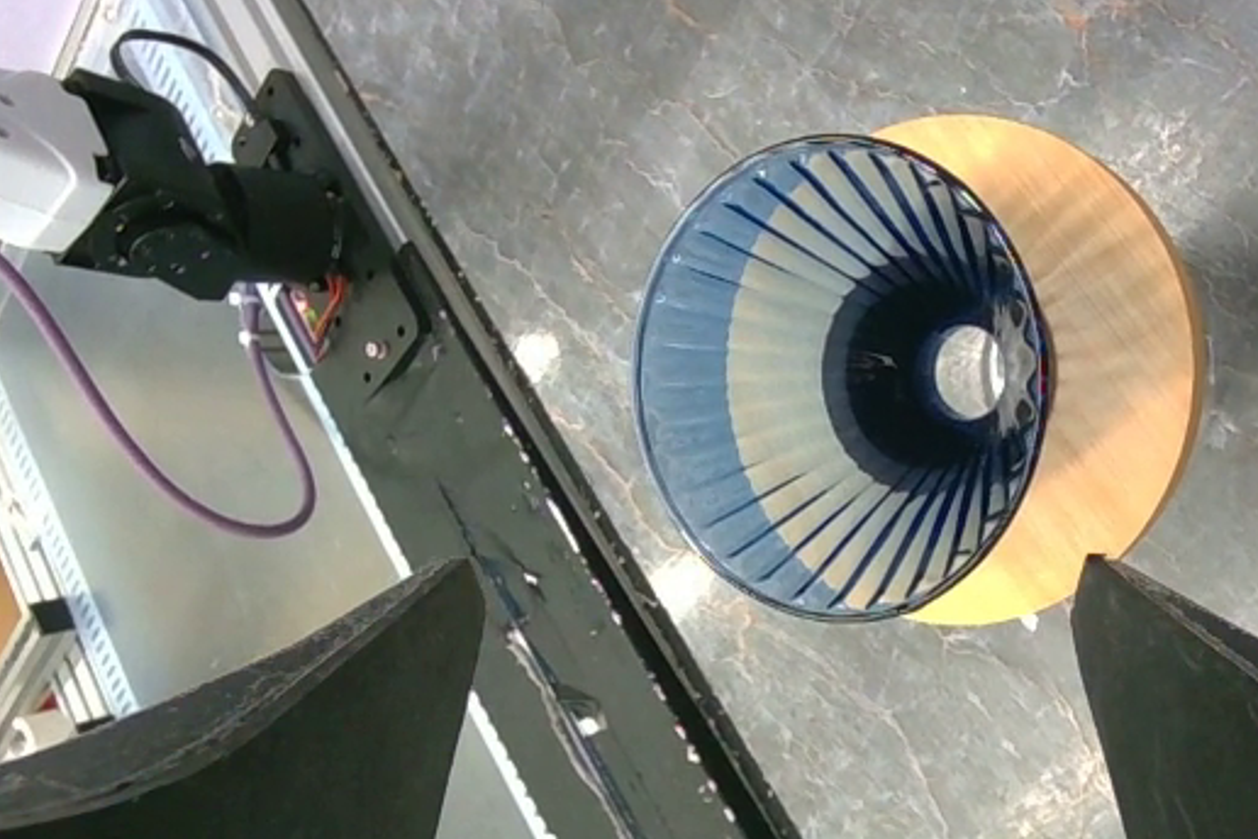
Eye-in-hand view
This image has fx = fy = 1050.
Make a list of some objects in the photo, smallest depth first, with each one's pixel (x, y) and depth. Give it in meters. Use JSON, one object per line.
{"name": "round wooden coaster", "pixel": [1117, 298], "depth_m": 0.224}
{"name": "blue ribbed plastic cup", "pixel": [844, 376], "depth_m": 0.264}

